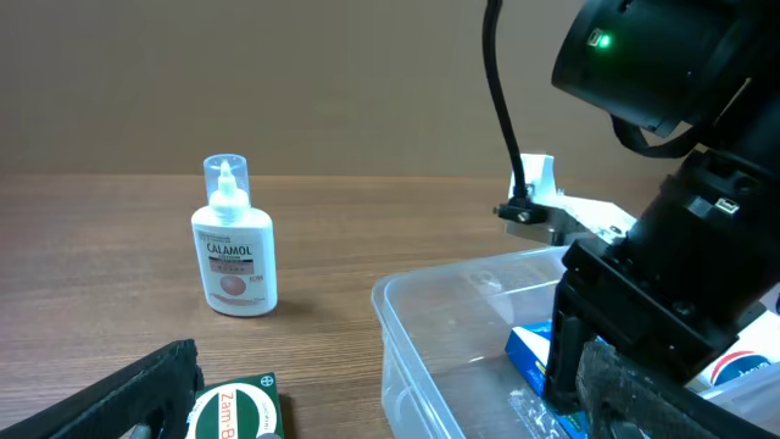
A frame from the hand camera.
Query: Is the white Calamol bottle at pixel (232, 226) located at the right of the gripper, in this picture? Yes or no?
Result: no
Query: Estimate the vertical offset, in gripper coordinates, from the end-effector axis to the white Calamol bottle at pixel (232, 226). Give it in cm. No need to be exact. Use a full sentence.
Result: The TCP, moving up or down in the end effector's frame to center on the white Calamol bottle at pixel (232, 226), needs to go 6 centimeters down.
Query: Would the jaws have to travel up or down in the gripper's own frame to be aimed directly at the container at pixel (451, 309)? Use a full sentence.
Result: To aim directly at the container at pixel (451, 309), the end effector must shift, in its own frame, down.
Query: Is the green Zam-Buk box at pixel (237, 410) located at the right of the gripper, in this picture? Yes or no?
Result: no
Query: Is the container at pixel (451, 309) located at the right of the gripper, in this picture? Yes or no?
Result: yes
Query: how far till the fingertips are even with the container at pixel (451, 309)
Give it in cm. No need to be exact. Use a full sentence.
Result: Along the gripper's pointing direction, the container at pixel (451, 309) lies ahead of the fingertips by 16 centimeters.
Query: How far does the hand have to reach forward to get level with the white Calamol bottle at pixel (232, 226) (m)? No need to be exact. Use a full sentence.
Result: Measured along the approach axis, the fingertips are short of the white Calamol bottle at pixel (232, 226) by 0.19 meters.
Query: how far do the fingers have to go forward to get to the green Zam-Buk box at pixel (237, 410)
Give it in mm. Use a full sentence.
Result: The forward distance from the fingertips along the tool axis to the green Zam-Buk box at pixel (237, 410) is 92 millimeters.
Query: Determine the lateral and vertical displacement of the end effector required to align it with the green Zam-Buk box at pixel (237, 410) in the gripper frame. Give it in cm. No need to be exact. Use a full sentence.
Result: The alignment correction needed for the green Zam-Buk box at pixel (237, 410) in the gripper's frame is 9 centimeters left and 14 centimeters down.
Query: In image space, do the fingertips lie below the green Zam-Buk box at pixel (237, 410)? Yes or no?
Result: No.
